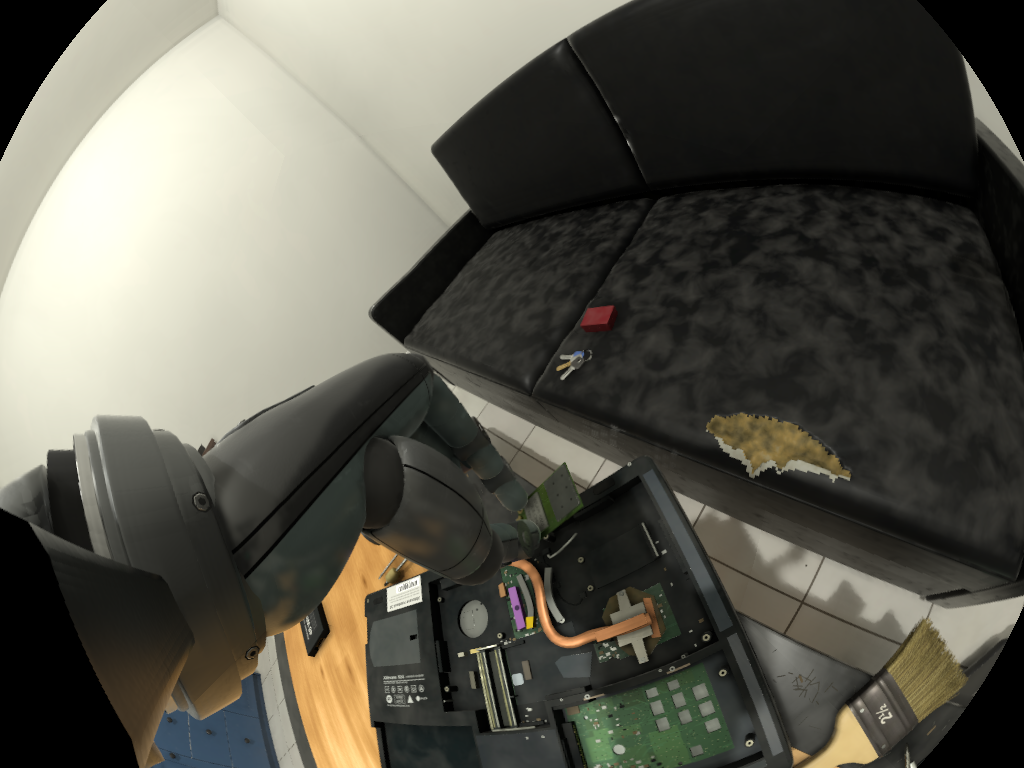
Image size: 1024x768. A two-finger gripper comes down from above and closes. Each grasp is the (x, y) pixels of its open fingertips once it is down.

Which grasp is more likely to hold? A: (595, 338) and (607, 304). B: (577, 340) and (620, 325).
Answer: A

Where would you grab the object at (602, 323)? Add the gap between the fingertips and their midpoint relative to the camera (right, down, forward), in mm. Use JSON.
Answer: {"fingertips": [[578, 330], [621, 319]], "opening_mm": 85, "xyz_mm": [154, -104, 575]}

